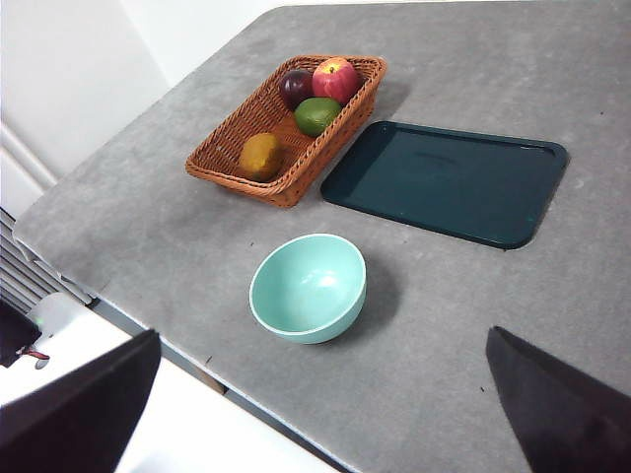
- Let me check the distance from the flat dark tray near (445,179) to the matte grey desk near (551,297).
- 7.5 inches
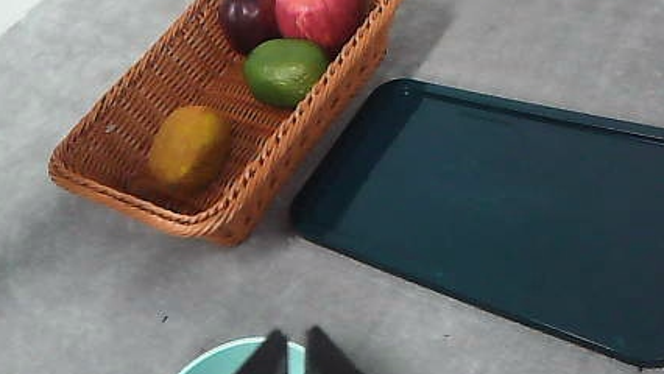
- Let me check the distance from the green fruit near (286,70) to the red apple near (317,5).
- 2.3 inches
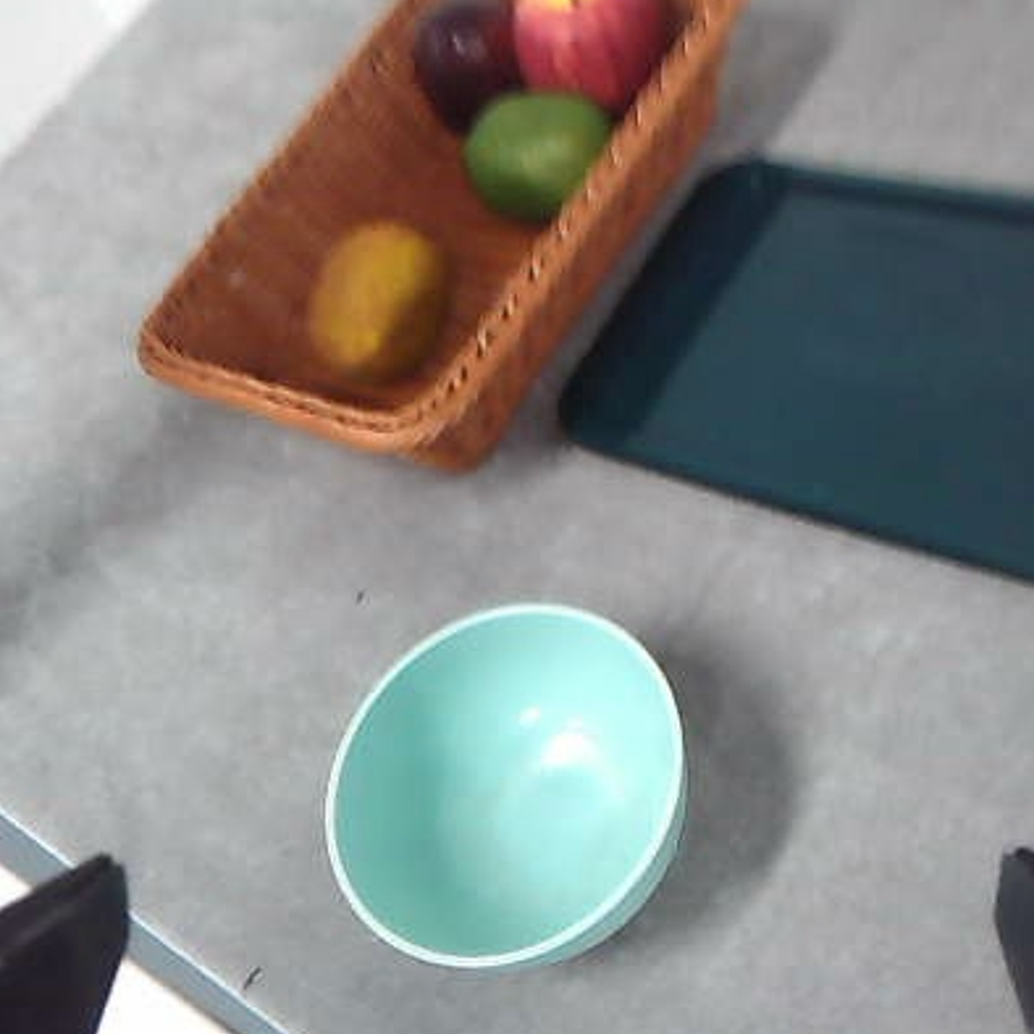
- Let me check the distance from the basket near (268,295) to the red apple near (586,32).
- 7.5 inches
